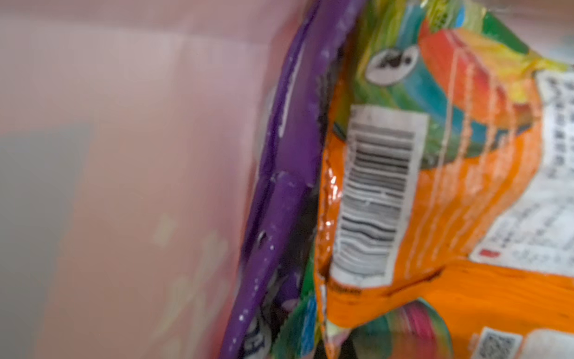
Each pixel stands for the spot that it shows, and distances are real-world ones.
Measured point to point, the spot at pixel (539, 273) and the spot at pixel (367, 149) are 52 mm apart.
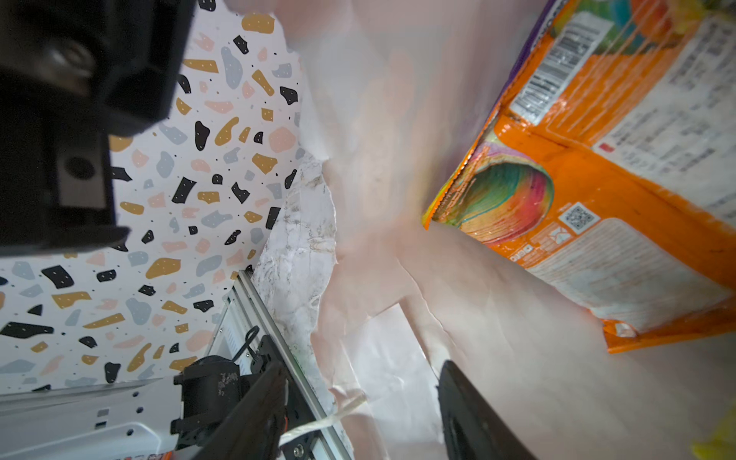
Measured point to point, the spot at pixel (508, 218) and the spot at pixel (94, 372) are 786 mm apart.
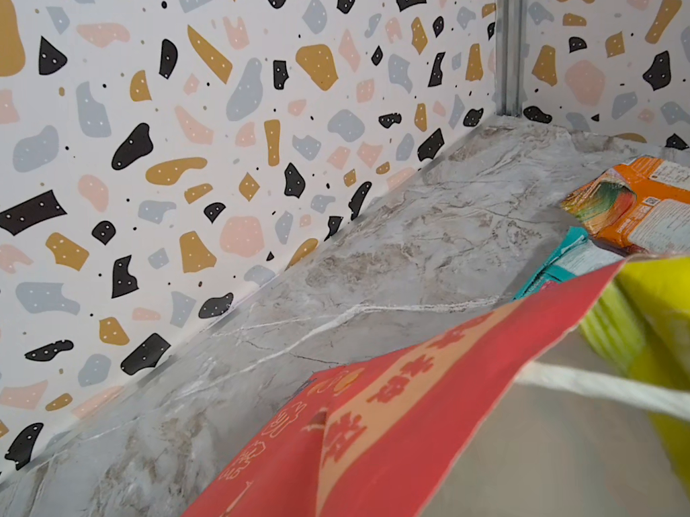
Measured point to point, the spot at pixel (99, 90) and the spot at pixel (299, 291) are 274 mm apart.
